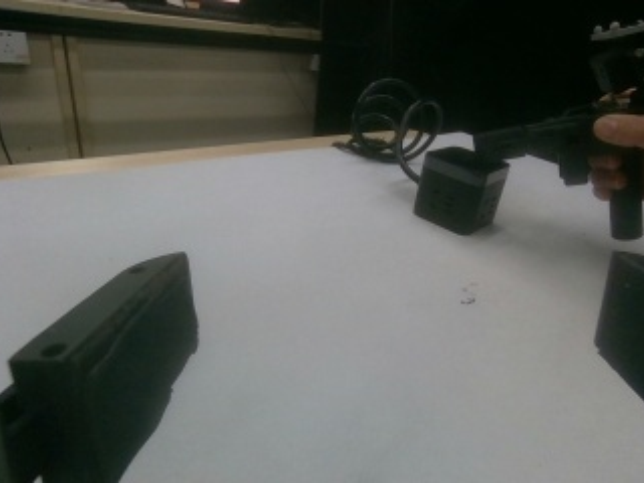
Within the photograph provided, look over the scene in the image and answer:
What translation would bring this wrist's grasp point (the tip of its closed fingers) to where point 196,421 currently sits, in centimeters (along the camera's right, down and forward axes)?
(-6.9, 6.6, 6.9)

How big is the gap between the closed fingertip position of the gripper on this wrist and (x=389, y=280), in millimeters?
182

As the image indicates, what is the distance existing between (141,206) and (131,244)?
2.30 inches

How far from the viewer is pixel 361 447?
178mm

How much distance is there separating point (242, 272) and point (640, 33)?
31.6 cm

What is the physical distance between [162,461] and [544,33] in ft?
3.021

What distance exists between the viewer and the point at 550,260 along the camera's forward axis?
0.343m

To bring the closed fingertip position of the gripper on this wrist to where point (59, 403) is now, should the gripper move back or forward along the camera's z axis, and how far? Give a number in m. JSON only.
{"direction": "back", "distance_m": 0.054}

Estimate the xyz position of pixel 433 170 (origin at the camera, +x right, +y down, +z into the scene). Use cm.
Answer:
(9.4, -6.0, 36.0)

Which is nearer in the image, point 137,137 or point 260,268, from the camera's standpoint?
point 260,268

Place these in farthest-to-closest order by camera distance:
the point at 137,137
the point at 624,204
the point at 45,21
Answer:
1. the point at 137,137
2. the point at 45,21
3. the point at 624,204

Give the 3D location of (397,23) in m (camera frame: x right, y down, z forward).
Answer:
(0.225, -0.649, 1.281)

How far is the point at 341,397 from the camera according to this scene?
20.0cm

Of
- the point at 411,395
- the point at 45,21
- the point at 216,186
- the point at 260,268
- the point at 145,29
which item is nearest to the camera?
the point at 411,395

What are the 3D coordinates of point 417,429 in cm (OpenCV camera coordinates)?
(4.2, 8.2, 18.8)

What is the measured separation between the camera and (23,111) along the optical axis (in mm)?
1269

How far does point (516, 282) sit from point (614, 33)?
0.188m

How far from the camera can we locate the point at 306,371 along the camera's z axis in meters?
0.212

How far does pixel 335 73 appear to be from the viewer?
156.5 centimetres

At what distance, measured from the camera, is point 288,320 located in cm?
24.4

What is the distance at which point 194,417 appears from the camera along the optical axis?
183 millimetres

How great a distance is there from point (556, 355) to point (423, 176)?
182 millimetres

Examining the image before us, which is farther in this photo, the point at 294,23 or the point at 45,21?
the point at 294,23

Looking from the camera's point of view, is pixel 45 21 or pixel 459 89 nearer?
pixel 459 89

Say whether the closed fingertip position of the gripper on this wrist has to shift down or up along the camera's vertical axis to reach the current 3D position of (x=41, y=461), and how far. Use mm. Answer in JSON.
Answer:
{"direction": "down", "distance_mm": 22}

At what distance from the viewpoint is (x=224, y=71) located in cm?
158.3

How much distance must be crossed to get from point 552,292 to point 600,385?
8.9 centimetres
